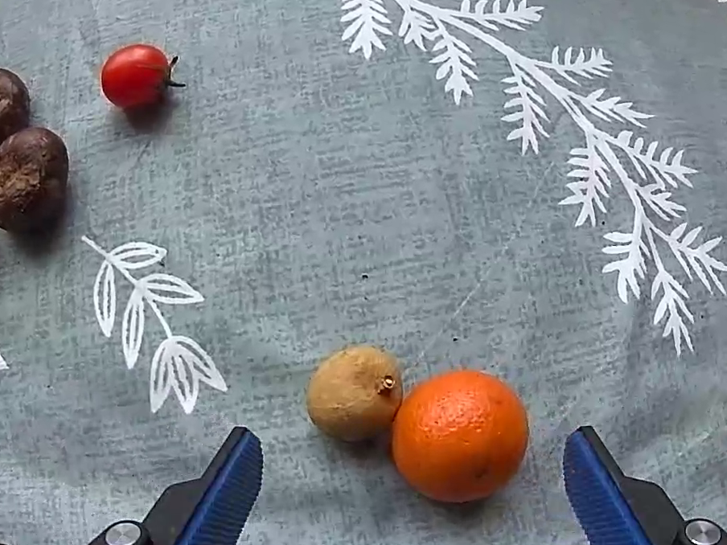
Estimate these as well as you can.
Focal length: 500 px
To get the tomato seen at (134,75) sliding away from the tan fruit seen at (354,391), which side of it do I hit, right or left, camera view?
Right
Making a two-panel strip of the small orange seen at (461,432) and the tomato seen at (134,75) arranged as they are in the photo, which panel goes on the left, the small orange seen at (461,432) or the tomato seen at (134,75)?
The tomato
